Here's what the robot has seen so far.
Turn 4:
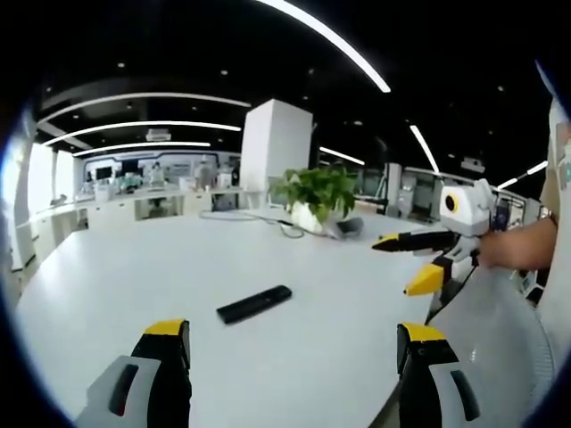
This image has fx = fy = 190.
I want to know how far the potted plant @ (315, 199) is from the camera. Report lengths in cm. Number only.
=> 77.0
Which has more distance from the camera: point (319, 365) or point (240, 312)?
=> point (240, 312)
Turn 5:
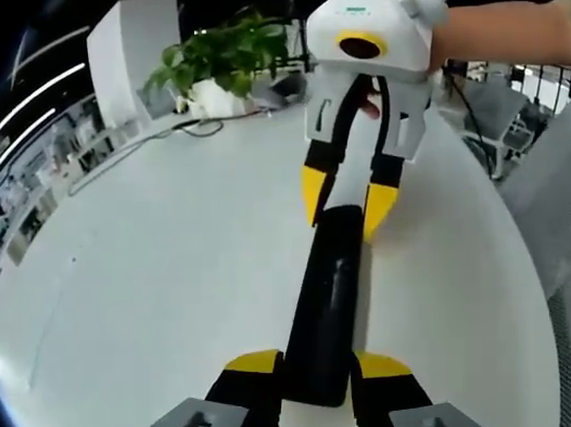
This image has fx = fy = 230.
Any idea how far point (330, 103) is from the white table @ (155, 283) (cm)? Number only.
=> 21.7
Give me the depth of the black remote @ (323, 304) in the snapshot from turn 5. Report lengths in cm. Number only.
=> 12.0
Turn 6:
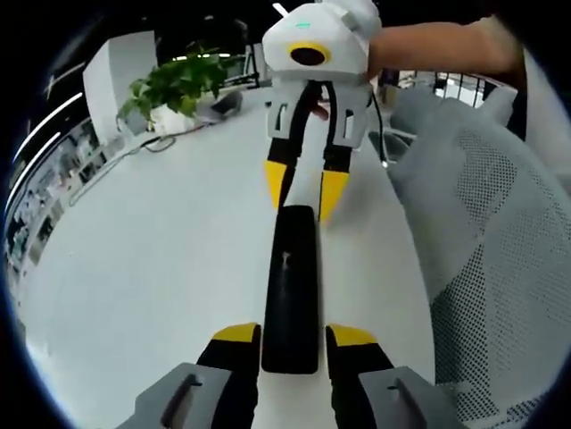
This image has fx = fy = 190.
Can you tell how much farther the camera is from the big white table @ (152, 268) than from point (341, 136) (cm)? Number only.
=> 2.4
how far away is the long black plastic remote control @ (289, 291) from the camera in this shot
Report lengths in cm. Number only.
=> 12.8
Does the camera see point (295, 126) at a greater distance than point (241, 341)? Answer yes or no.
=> yes
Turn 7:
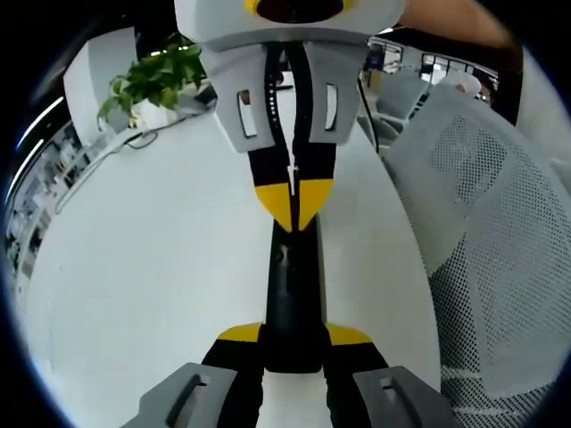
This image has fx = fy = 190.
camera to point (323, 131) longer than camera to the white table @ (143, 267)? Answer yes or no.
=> no
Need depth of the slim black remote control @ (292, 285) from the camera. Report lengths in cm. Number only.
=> 12.8
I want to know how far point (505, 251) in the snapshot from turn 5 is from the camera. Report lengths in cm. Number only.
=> 14.3
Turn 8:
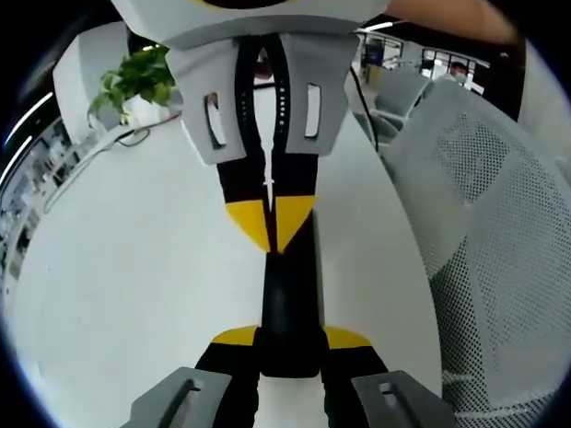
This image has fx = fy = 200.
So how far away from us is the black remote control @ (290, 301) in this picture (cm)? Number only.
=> 12.0
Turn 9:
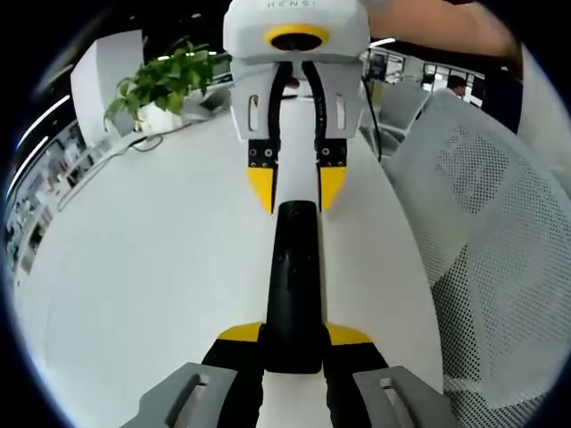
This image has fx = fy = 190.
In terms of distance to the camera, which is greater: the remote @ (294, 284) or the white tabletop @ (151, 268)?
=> white tabletop
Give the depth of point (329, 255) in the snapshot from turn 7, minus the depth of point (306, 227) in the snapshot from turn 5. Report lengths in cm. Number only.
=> -5.2
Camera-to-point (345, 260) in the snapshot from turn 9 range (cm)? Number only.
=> 15.9
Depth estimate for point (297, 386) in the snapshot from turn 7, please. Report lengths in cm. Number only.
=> 9.8
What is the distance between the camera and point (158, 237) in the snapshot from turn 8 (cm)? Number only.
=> 18.0
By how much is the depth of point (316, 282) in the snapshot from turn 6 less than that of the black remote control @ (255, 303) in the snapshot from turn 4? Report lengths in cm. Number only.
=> 17.1
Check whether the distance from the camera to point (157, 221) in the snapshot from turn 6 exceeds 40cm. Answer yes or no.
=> no
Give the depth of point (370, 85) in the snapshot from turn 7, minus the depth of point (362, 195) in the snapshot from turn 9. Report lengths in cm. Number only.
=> 323.7
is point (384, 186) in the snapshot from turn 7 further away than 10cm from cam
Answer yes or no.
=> yes
